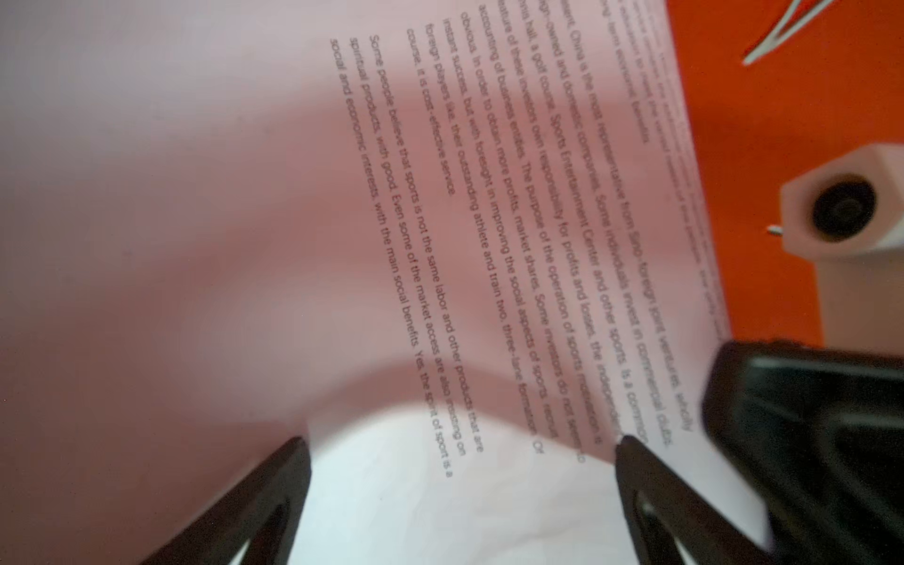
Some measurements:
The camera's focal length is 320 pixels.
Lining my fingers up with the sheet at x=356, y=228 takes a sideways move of 31 millimetres left.
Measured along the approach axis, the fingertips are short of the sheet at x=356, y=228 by 34 millimetres.
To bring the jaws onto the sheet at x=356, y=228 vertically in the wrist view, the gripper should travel 54 millimetres up.
